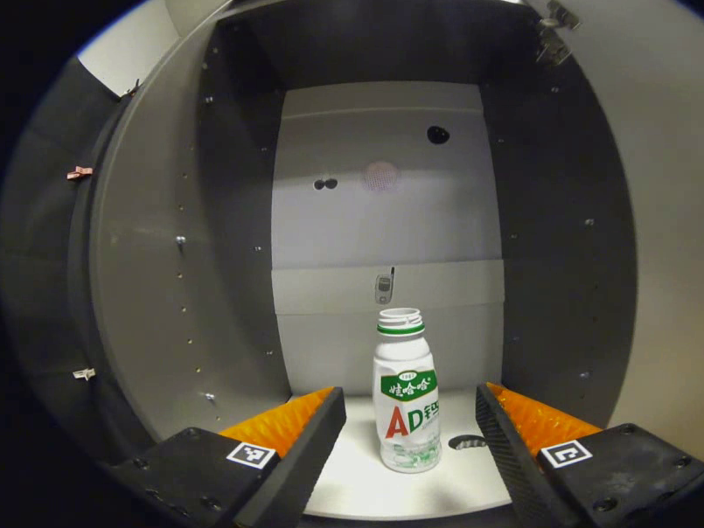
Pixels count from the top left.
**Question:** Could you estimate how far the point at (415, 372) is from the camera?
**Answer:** 20.7 cm

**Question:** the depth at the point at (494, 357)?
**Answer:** 39.0 cm

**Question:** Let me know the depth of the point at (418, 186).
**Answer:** 40.2 cm

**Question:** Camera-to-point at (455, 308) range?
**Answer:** 39.5 cm

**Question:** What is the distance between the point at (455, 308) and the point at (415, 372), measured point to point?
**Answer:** 21.7 cm

